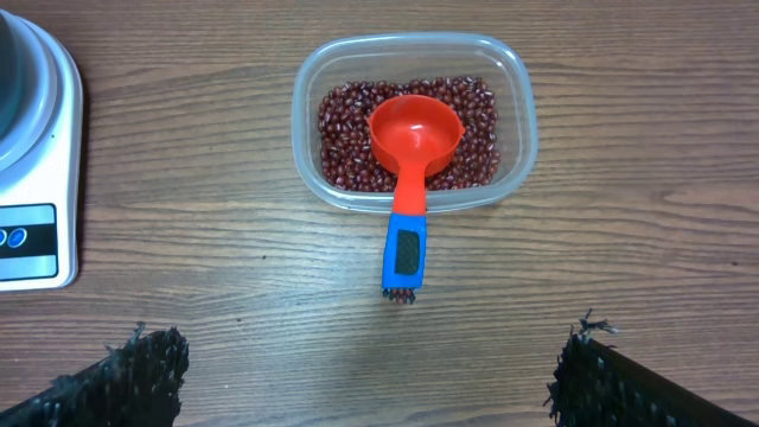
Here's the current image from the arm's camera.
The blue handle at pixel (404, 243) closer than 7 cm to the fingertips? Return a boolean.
False
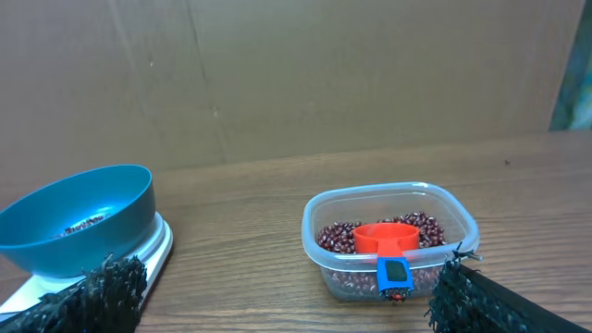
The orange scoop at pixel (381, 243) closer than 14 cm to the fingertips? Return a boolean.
False
